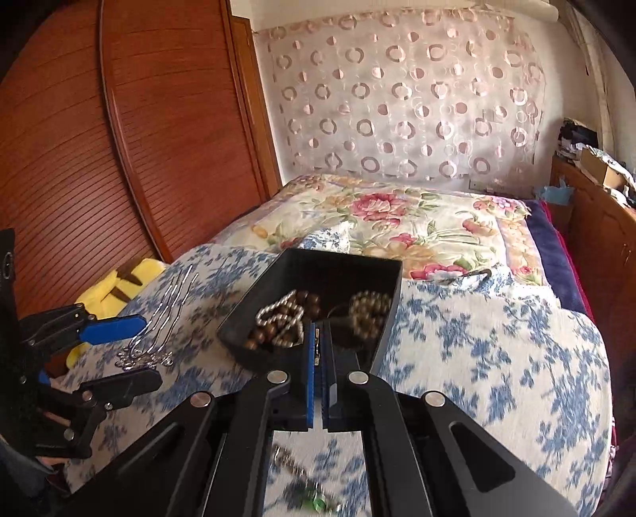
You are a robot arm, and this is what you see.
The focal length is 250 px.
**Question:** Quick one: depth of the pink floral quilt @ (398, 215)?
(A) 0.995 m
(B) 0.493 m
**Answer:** A

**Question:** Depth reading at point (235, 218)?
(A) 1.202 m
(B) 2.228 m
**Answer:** A

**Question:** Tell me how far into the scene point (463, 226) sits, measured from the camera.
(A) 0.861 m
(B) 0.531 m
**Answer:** A

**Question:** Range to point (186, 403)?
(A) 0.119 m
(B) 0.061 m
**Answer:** B

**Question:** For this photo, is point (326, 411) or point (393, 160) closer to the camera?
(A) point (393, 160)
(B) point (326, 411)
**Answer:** B

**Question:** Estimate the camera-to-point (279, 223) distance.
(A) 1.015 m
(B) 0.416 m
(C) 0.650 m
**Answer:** A

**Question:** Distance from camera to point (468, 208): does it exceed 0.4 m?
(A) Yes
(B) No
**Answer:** A

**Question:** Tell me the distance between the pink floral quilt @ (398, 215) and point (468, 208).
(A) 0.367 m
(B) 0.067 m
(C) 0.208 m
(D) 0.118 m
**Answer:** A

